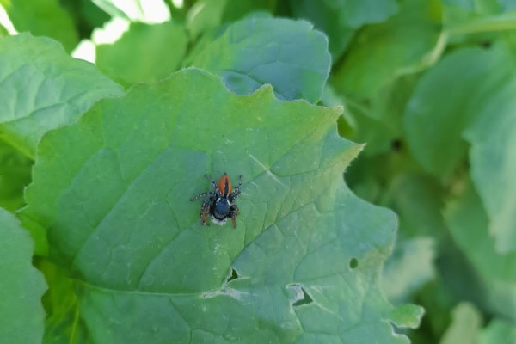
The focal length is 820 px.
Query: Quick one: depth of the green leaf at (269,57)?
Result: 15.0 cm
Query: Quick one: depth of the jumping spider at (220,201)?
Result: 12.8 cm
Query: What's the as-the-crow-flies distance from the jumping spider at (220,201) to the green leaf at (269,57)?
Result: 3.4 cm
